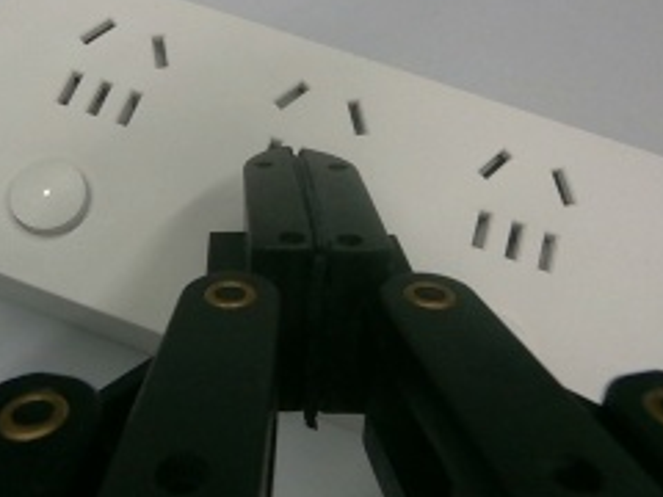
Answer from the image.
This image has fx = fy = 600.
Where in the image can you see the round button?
48,197
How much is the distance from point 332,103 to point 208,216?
~3.5 cm
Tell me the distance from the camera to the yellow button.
I don't see any yellow button in this image.
